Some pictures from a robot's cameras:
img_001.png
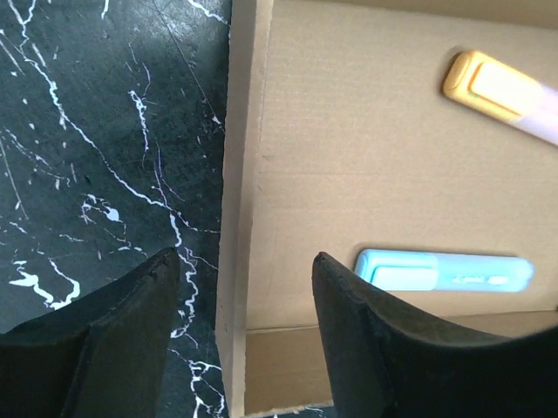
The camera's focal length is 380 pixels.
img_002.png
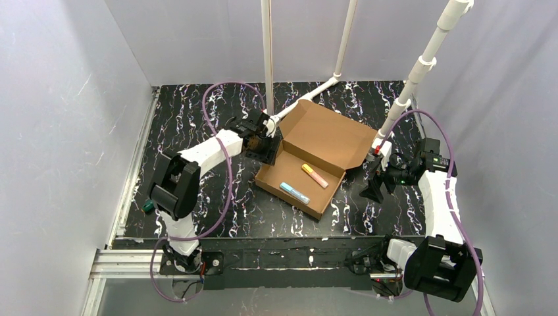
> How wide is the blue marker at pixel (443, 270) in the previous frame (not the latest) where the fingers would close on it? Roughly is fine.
2 cm.
